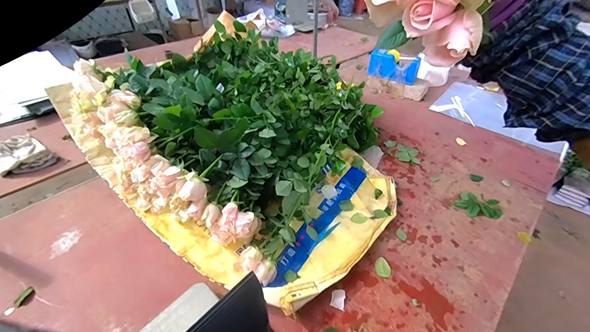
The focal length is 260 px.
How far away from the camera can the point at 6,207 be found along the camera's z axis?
1.732m

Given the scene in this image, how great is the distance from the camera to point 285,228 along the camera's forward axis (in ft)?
1.785

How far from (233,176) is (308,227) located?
0.200 m

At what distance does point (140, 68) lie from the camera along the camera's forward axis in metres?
0.718

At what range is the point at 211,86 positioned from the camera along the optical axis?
0.652 meters

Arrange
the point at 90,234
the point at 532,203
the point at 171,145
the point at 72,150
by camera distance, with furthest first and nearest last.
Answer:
the point at 72,150 > the point at 532,203 > the point at 90,234 > the point at 171,145

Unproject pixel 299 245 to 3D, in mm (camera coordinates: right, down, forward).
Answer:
(9, 174, 582)

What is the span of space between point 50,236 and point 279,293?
0.577m

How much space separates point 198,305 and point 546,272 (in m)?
1.755

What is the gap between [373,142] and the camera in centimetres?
84.4

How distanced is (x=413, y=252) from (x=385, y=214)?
0.107 metres

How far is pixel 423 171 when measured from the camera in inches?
30.73

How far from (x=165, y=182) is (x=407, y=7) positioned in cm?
47.2

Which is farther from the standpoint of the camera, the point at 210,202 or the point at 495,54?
the point at 210,202

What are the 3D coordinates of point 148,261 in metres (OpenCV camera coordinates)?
(-0.310, 0.202, 0.561)

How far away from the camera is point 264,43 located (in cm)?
98.8

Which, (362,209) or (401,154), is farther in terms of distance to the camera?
(401,154)

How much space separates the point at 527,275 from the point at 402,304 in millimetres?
1353

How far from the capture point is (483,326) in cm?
48.2

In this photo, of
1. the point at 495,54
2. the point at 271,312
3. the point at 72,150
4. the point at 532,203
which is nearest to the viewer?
the point at 495,54

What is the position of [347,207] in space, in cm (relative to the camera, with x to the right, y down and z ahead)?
(13.0, 10.3, 65.6)

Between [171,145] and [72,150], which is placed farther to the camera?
[72,150]

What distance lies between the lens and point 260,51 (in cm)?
88.9
